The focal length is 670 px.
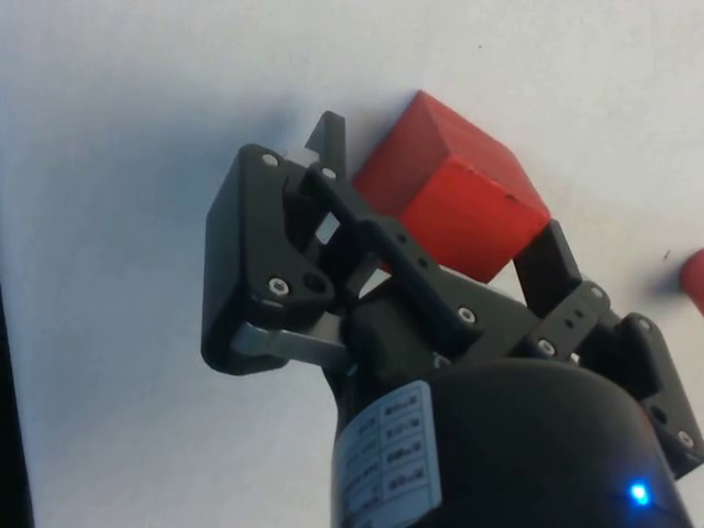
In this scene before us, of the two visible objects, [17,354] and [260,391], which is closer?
[17,354]

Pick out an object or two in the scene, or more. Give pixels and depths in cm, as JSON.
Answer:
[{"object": "cube", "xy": [450, 201], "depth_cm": 22.4}]

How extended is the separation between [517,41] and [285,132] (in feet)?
0.302

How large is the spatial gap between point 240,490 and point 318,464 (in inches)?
1.95

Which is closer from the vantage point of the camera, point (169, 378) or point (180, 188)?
point (180, 188)

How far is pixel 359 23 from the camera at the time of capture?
0.771 feet

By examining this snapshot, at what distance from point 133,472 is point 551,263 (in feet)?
0.870

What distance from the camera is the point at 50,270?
286mm

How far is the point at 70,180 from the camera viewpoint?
261 mm

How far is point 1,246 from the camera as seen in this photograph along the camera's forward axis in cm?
27.7

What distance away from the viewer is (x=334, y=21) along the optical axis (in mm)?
234

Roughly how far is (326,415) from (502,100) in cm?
19.2

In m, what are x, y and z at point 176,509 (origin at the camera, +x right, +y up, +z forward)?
(-0.106, -0.140, 0.402)

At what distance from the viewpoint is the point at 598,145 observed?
0.276 meters

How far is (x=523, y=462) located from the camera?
106mm

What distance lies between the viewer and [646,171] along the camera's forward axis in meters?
0.287

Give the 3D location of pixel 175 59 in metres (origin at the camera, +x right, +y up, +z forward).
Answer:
(-0.063, 0.076, 0.236)

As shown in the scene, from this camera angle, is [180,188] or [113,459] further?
[113,459]
